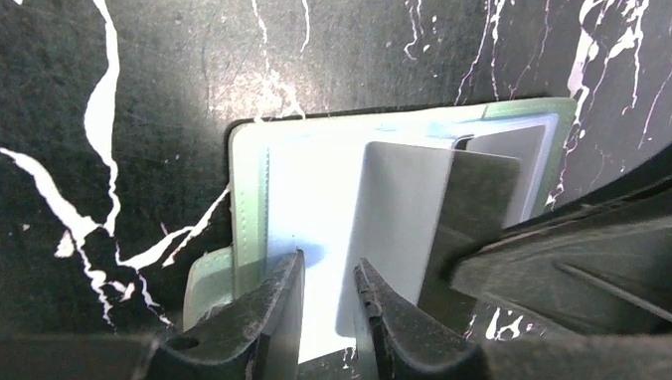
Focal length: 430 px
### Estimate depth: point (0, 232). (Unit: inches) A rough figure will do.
4

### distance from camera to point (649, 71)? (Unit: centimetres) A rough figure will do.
23

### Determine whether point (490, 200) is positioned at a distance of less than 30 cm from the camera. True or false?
true

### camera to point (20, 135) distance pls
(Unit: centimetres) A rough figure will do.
10

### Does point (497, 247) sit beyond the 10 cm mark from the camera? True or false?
true

